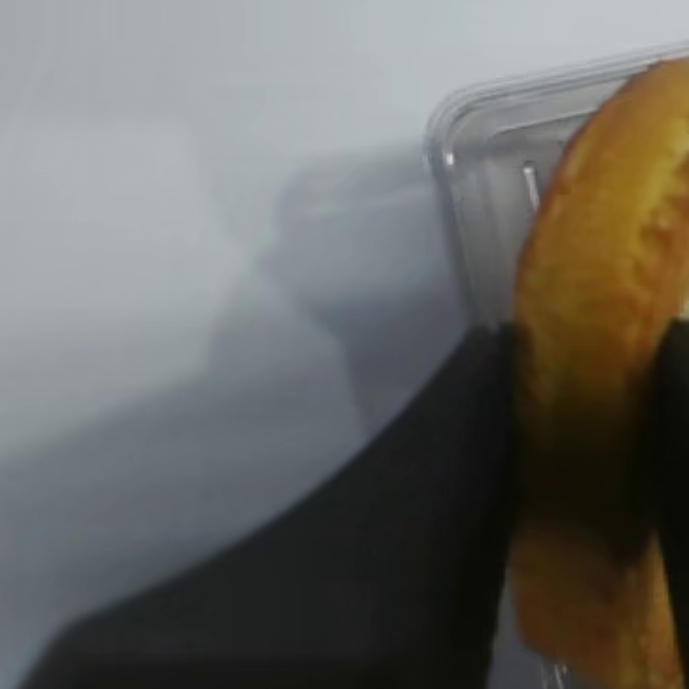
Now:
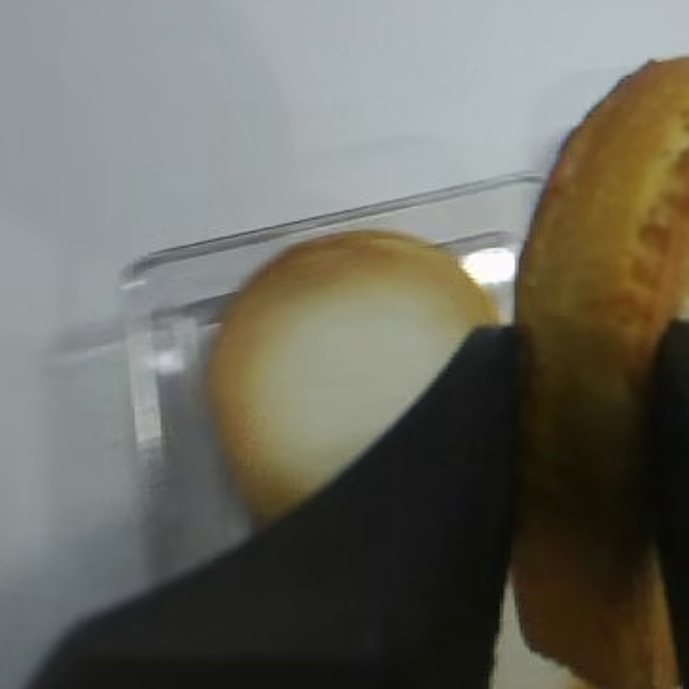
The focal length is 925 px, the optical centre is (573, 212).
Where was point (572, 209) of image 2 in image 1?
moved
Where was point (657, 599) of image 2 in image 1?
moved
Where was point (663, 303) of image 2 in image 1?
moved
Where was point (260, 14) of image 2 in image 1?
out of view
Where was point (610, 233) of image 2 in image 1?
moved
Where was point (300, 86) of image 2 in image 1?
out of view
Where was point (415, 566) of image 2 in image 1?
on the gripper
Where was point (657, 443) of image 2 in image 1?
on the gripper
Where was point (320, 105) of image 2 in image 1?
out of view
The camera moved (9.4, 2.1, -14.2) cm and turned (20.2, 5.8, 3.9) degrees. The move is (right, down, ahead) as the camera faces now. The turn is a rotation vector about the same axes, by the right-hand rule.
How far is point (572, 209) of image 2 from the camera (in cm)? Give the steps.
Match in image 1: it moved, so can't triangulate
Depth ≈ 12.2 cm
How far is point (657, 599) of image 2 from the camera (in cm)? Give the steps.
Match in image 1: it moved, so can't triangulate
Depth ≈ 12.2 cm
